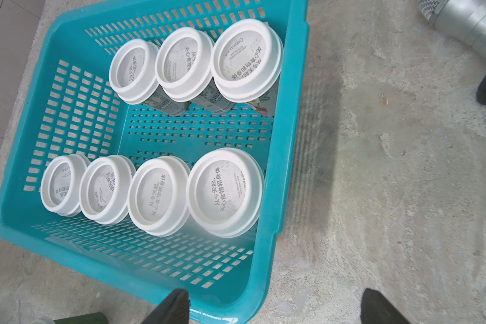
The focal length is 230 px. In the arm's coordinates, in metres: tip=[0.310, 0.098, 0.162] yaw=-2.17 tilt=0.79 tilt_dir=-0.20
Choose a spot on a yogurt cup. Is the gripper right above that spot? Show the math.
Yogurt cup: at (248, 51)
Where the gripper would land: (330, 259)
Gap right in the image ≈ -0.058 m
Gap up in the image ≈ 0.184 m
Image right, in the arm's axes = (cos(yaw), sin(yaw)) = (cos(-2.17), sin(-2.17)) = (-0.564, -0.826)
Image up, in the arm's axes = (-sin(yaw), cos(yaw)) = (0.826, -0.564)
Move = gap right × image right + gap up × image up = -0.058 × (-0.564, -0.826) + 0.184 × (0.826, -0.564) = (0.185, -0.056) m
New position = tip + move = (0.310, 0.098) + (0.185, -0.056) = (0.495, 0.042) m
Length of the move = √(0.185² + (-0.056)²) = 0.193 m
Lined up (within 0.02 m)? 0.193 ≥ 0.02, so no
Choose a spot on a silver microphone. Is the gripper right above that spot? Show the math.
Silver microphone: at (464, 3)
Where the gripper would land: (330, 259)
Gap right in the image ≈ 0.125 m
Gap up in the image ≈ 0.196 m
Image right, in the arm's axes = (cos(yaw), sin(yaw)) = (cos(-2.17), sin(-2.17)) = (-0.564, -0.826)
Image up, in the arm's axes = (-sin(yaw), cos(yaw)) = (0.826, -0.564)
Move = gap right × image right + gap up × image up = 0.125 × (-0.564, -0.826) + 0.196 × (0.826, -0.564) = (0.091, -0.214) m
New position = tip + move = (0.310, 0.098) + (0.091, -0.214) = (0.401, -0.116) m
Length of the move = √(0.091² + (-0.214)²) = 0.233 m
Lined up (within 0.02 m)? 0.233 ≥ 0.02, so no
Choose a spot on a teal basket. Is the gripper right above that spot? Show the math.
Teal basket: at (74, 117)
Where the gripper would land: (330, 259)
Gap right in the image ≈ -0.337 m
Gap up in the image ≈ 0.168 m
Image right, in the arm's axes = (cos(yaw), sin(yaw)) = (cos(-2.17), sin(-2.17)) = (-0.564, -0.826)
Image up, in the arm's axes = (-sin(yaw), cos(yaw)) = (0.826, -0.564)
Move = gap right × image right + gap up × image up = -0.337 × (-0.564, -0.826) + 0.168 × (0.826, -0.564) = (0.329, 0.184) m
New position = tip + move = (0.310, 0.098) + (0.329, 0.184) = (0.639, 0.282) m
Length of the move = √(0.329² + 0.184²) = 0.377 m
Lined up (within 0.02 m)? 0.377 ≥ 0.02, so no
